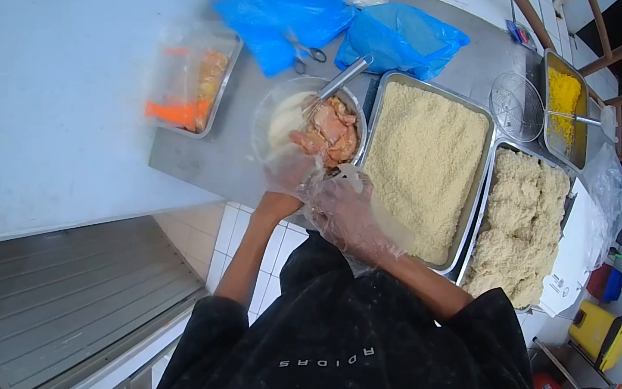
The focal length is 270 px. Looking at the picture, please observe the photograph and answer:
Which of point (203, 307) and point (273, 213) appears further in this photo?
point (273, 213)

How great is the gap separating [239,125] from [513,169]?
665 millimetres

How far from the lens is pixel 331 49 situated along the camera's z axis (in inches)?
22.77

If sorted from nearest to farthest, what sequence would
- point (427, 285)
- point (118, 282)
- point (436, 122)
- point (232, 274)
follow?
point (427, 285) < point (232, 274) < point (436, 122) < point (118, 282)

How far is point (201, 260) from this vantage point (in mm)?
1608

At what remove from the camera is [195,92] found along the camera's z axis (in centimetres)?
58.5

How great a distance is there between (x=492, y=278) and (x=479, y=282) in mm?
33

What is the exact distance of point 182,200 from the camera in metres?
0.961

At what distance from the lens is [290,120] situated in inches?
22.31

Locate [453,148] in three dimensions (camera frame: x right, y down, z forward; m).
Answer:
(0.321, -0.101, 0.527)

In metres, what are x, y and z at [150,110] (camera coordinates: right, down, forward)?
(-0.412, -0.223, 0.571)

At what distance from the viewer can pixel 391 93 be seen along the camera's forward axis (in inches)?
21.79

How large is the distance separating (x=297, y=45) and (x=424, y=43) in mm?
310

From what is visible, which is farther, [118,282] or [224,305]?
[118,282]

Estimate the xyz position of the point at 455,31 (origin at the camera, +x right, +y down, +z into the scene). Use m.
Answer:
(0.302, -0.325, 0.400)

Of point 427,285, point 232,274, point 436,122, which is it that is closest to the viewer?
point 427,285

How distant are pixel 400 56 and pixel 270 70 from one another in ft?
1.058

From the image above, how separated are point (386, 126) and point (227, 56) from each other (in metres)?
0.443

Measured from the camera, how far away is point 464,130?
0.511 m

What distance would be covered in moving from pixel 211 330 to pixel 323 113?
1.458 feet

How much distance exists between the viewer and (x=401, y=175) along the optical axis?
54.5 centimetres

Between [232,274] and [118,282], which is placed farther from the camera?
[118,282]

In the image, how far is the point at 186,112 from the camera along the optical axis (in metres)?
0.591
